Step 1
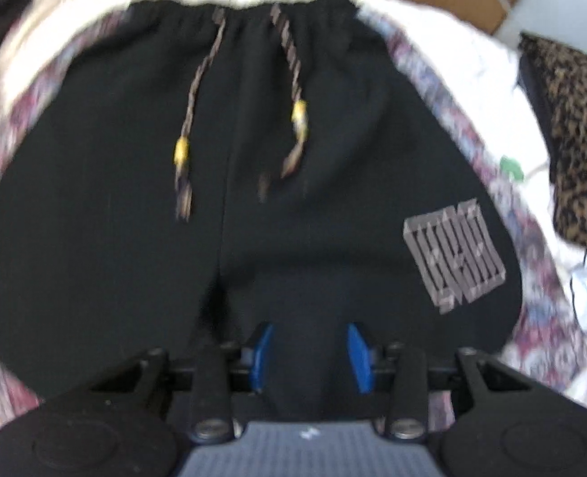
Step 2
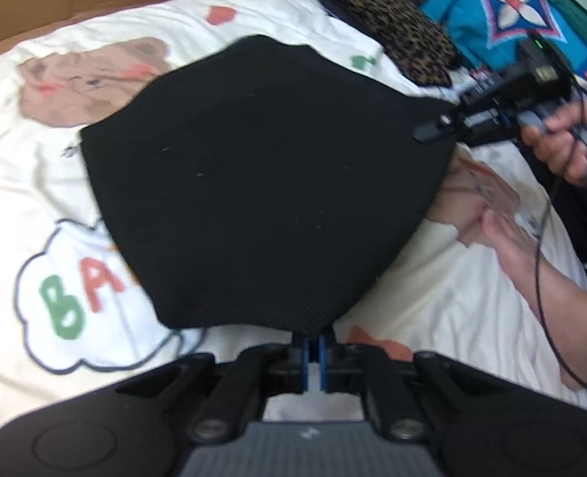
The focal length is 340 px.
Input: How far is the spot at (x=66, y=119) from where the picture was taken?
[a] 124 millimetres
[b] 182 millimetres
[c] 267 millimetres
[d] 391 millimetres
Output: c
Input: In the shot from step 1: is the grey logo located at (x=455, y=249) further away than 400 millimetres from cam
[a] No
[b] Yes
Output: a
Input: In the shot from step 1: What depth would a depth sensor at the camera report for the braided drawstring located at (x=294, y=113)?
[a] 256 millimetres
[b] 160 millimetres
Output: a
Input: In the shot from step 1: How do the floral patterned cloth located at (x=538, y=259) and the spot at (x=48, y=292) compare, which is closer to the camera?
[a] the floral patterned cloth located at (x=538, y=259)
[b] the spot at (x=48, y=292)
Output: b
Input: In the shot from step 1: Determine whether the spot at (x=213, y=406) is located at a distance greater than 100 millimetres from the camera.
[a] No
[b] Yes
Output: a
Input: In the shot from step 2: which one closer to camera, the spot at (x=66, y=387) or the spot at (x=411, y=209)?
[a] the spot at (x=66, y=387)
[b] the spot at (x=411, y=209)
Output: a
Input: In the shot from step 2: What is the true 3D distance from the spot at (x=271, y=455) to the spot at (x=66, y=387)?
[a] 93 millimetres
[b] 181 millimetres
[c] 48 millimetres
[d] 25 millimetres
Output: b
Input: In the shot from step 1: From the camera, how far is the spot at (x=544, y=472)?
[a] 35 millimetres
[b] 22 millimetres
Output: a
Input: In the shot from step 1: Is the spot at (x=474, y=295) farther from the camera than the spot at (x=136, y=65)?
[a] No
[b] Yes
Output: a
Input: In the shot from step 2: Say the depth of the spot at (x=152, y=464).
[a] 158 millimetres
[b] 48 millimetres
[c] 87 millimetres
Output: b
